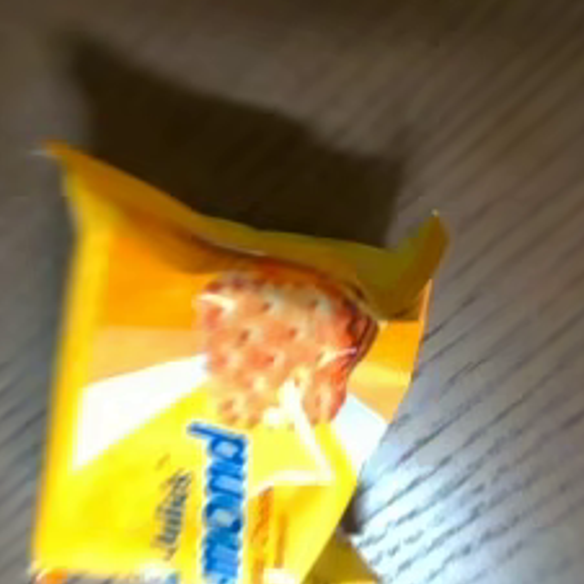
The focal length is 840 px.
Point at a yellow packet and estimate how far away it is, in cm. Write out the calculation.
Pixel: (241, 332)
Edges: (59, 364), (407, 384)
Apparent size = sqrt((407 - 59)^2 + (384 - 364)^2) = 349 px
Physical size ≈ 5.2 cm
Distance = focal length * physical size / apparent size = 840 * 5.2 / 349 = 12.5 cm
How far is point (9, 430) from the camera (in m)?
0.152
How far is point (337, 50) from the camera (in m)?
0.129
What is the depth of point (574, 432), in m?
0.157
